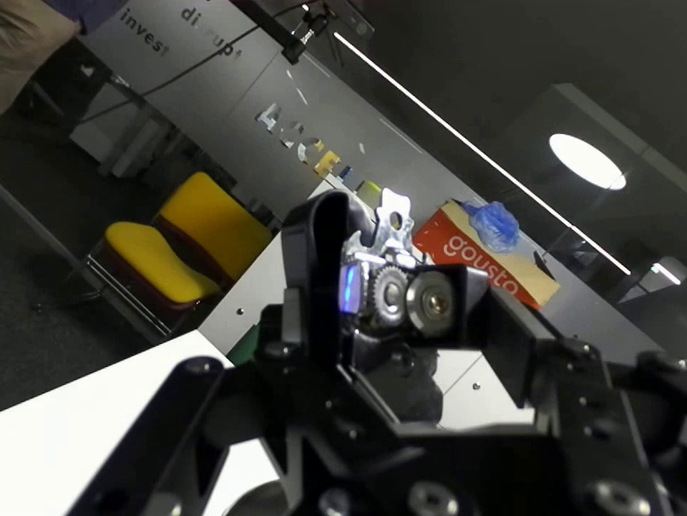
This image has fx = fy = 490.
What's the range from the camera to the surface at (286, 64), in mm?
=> It's 2279 mm away.
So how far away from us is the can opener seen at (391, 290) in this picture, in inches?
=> 6.5 in, roughly.
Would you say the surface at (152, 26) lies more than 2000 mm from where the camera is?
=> Yes
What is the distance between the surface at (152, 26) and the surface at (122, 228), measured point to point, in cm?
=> They're about 113.6 cm apart.
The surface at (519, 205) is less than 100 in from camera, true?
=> No
